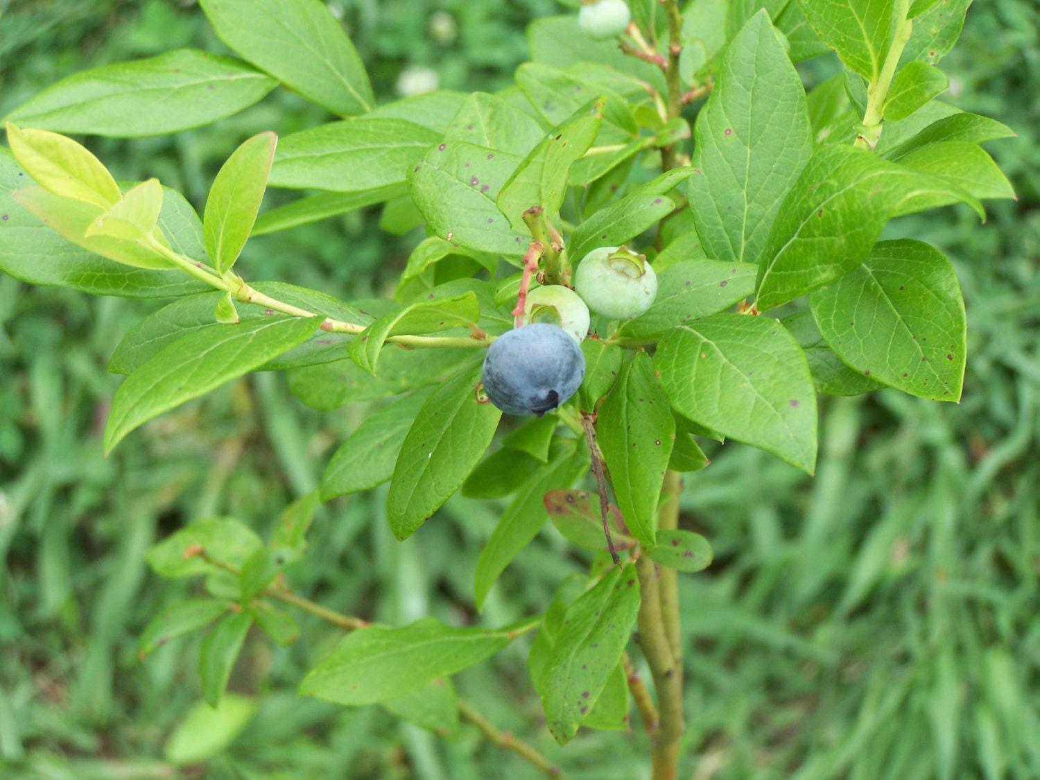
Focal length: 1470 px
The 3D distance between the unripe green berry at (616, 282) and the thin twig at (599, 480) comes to 31 mm.
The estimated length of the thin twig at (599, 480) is 24 mm.
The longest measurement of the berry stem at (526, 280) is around 13 mm.
